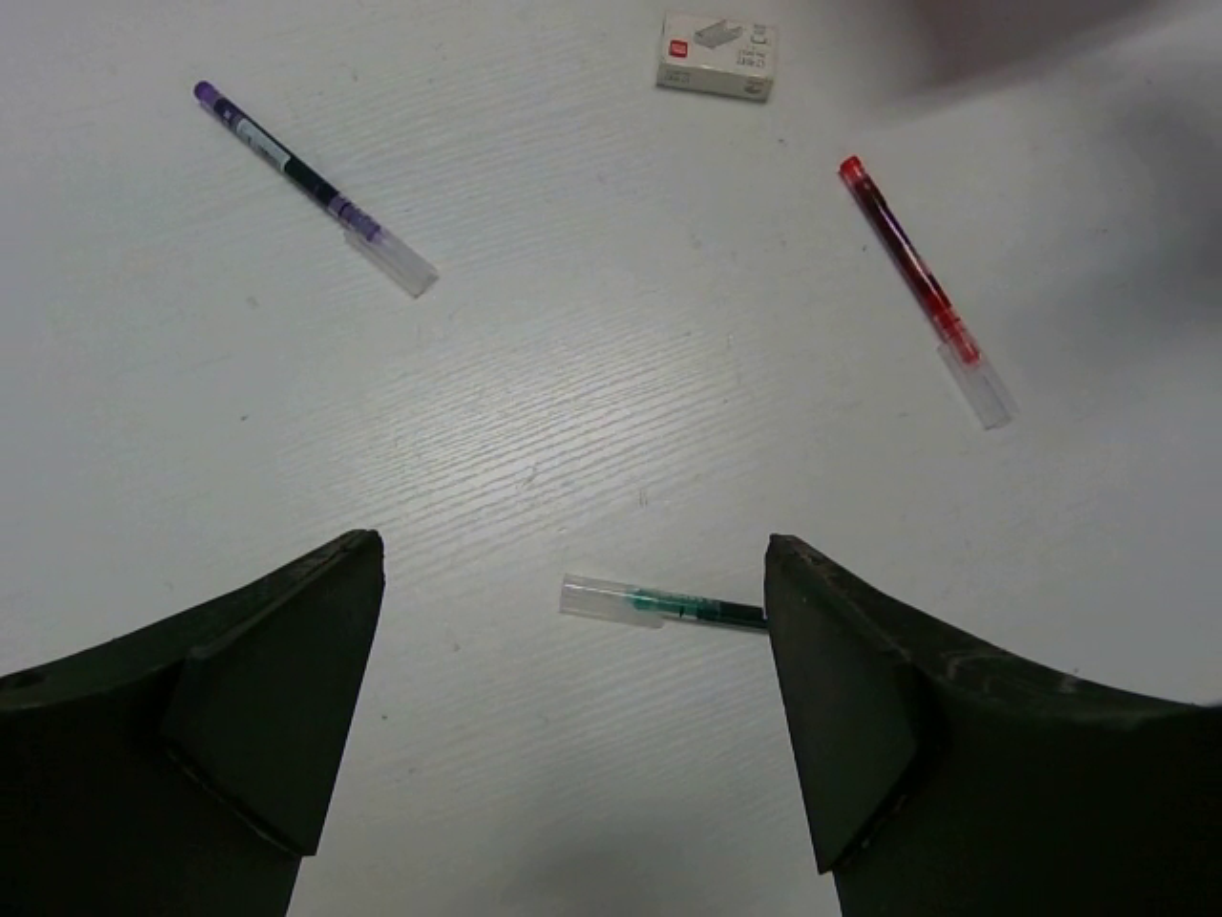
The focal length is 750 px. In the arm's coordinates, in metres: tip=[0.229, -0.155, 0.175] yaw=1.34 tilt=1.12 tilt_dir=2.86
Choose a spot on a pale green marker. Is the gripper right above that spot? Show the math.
Pale green marker: at (600, 600)
Going straight down, the gripper lands at: (545, 599)
Offset right in the picture ≈ 0.023 m
Offset up in the picture ≈ -0.001 m
Picture right, in the arm's axes = (cos(yaw), sin(yaw)) = (cos(1.34), sin(1.34)) = (0.229, 0.973)
Picture up, in the arm's axes = (-sin(yaw), cos(yaw)) = (-0.973, 0.229)
Move = offset right · picture right + offset up · picture up = 0.023 · (0.229, 0.973) + (-0.001) · (-0.973, 0.229) = (0.006, 0.022) m
Goal = tip + move = (0.229, -0.155) + (0.006, 0.022) = (0.235, -0.133) m
Length of the move = √(0.006² + 0.022²) = 0.023 m
Lined up (within 0.02 m)? 0.023 ≥ 0.02, so no
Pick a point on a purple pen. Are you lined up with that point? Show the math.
Purple pen: at (367, 234)
Going straight down, the gripper lands at: (545, 599)
Offset right in the picture ≈ -0.083 m
Offset up in the picture ≈ 0.160 m
Picture right, in the arm's axes = (cos(yaw), sin(yaw)) = (cos(1.34), sin(1.34)) = (0.229, 0.973)
Picture up, in the arm's axes = (-sin(yaw), cos(yaw)) = (-0.973, 0.229)
Move = offset right · picture right + offset up · picture up = -0.083 · (0.229, 0.973) + 0.160 · (-0.973, 0.229) = (-0.175, -0.044) m
Goal = tip + move = (0.229, -0.155) + (-0.175, -0.044) = (0.054, -0.199) m
Length of the move = √((-0.175)² + (-0.044)²) = 0.180 m
Lined up (within 0.02 m)? 0.180 ≥ 0.02, so no
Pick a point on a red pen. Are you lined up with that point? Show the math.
Red pen: at (961, 352)
Going straight down, the gripper lands at: (545, 599)
Offset right in the picture ≈ 0.188 m
Offset up in the picture ≈ 0.112 m
Picture right, in the arm's axes = (cos(yaw), sin(yaw)) = (cos(1.34), sin(1.34)) = (0.229, 0.973)
Picture up, in the arm's axes = (-sin(yaw), cos(yaw)) = (-0.973, 0.229)
Move = offset right · picture right + offset up · picture up = 0.188 · (0.229, 0.973) + 0.112 · (-0.973, 0.229) = (-0.066, 0.209) m
Goal = tip + move = (0.229, -0.155) + (-0.066, 0.209) = (0.163, 0.054) m
Length of the move = √((-0.066)² + 0.209²) = 0.219 m
Lined up (within 0.02 m)? 0.219 ≥ 0.02, so no
